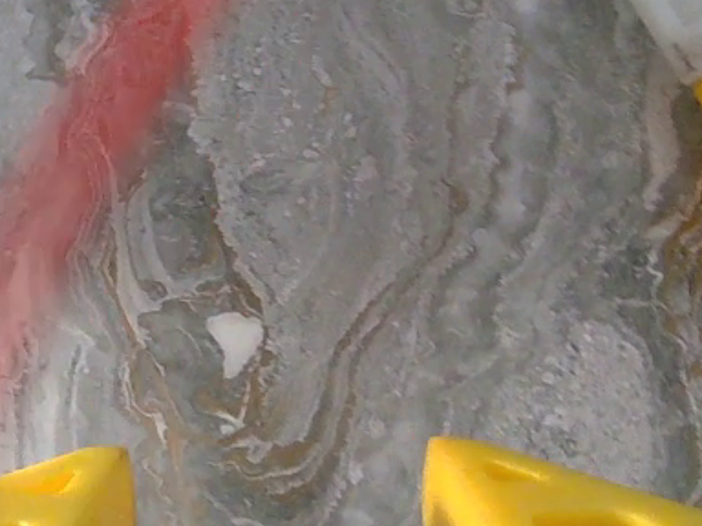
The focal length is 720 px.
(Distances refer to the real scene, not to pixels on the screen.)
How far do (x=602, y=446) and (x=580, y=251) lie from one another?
0.063 meters

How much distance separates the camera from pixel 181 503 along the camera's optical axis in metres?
0.227

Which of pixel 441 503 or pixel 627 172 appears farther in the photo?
pixel 627 172

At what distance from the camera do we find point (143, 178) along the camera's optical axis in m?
0.255

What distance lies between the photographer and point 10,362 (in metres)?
0.236

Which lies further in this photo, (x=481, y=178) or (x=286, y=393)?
(x=481, y=178)

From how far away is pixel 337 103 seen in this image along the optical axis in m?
0.266

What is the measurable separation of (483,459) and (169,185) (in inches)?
7.60

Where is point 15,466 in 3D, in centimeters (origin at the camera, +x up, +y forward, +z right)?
(-6.7, 22.7, -11.0)

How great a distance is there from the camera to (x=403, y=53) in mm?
272

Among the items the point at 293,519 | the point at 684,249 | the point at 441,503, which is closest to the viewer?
the point at 441,503

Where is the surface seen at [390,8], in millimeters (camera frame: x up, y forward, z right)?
(101, 278, 15)

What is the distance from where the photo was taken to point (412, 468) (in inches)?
9.14

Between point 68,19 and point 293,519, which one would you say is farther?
point 68,19

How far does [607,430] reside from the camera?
237mm

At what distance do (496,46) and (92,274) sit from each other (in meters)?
0.173

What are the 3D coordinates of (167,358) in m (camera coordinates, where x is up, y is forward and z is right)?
(-0.032, 0.238, -0.062)

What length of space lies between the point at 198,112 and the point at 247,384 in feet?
0.338

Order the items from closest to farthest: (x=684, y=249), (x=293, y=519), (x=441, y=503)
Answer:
(x=441, y=503), (x=293, y=519), (x=684, y=249)

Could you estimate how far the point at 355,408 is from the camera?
0.775 feet

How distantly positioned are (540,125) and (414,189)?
5.3cm

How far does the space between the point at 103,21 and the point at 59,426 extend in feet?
0.518

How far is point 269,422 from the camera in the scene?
0.234 meters
